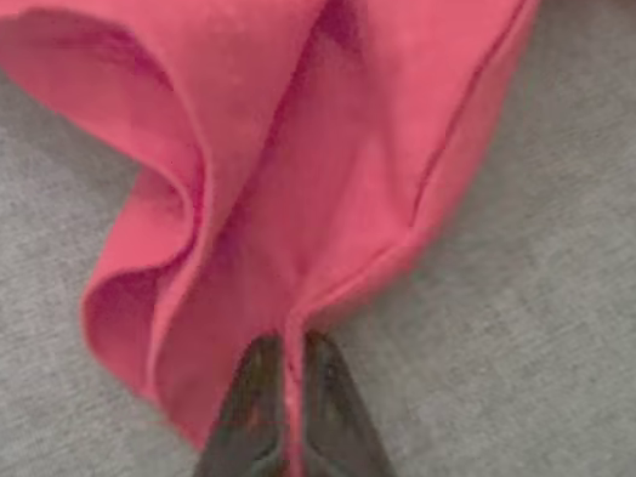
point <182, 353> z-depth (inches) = 3.8
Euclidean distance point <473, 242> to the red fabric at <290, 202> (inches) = 1.4
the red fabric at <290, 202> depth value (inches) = 4.4
